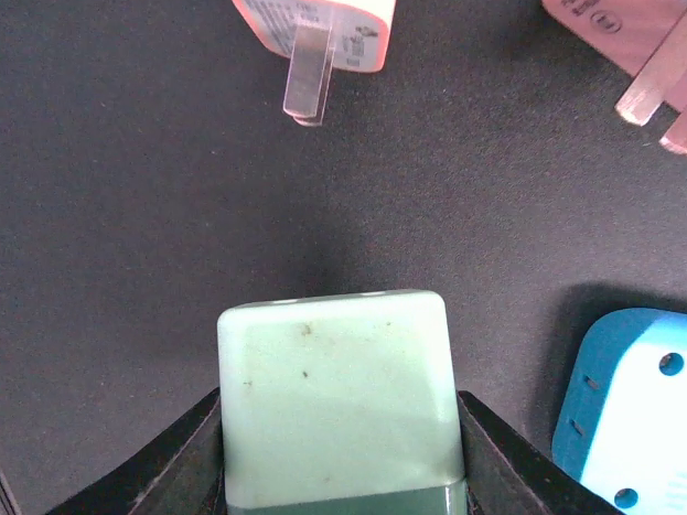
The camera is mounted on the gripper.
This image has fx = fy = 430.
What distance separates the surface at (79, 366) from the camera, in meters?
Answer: 0.124 m
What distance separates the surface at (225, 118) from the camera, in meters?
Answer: 0.110 m
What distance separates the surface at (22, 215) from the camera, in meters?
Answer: 0.117 m
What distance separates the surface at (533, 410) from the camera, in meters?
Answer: 0.120 m
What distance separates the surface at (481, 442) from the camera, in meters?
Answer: 0.075 m
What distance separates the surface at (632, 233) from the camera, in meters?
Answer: 0.110 m
